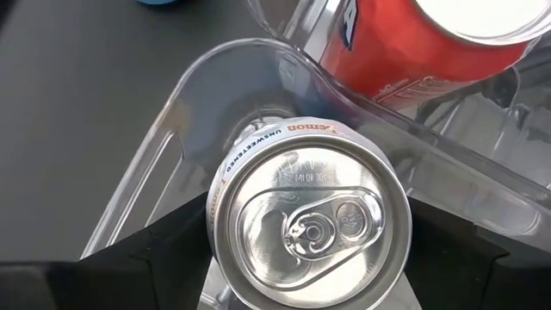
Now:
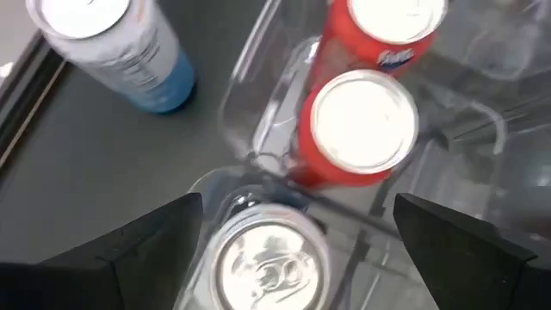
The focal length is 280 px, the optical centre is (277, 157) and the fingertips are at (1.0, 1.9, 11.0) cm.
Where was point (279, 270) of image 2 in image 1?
[327, 222]
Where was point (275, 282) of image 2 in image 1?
[321, 241]
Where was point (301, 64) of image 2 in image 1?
out of view
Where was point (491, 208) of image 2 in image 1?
out of view
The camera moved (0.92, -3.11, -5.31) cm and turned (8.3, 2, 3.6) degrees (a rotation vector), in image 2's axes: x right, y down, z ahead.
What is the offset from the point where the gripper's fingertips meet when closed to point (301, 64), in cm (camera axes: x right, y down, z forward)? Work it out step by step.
Same point in image 1: out of view, so can't triangulate
Depth ≈ 28.0 cm
Right of the camera = (x - centre x) · depth / focal length = (301 - 277) · 28.0 / 280 = 2.4 cm
Down from the camera = (y - centre y) · depth / focal length = (64 - 157) · 28.0 / 280 = -9.3 cm
Offset = (right, down, depth) - fingertips = (2.4, -9.3, 28.0) - (1.0, 1.9, 11.0) = (1.4, -11.2, 17.0) cm
Between the fingers? no
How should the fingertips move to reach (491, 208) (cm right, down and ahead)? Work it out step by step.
Same point in image 1: out of view, so can't triangulate
Depth ≈ 26.9 cm
Right of the camera ≈ 20.8 cm
Down from the camera ≈ 5.0 cm
Offset = (right, down, depth) - fingertips = (20.8, 5.0, 26.9) - (1.0, 1.9, 11.0) = (19.8, 3.1, 15.9) cm
Between the fingers? no
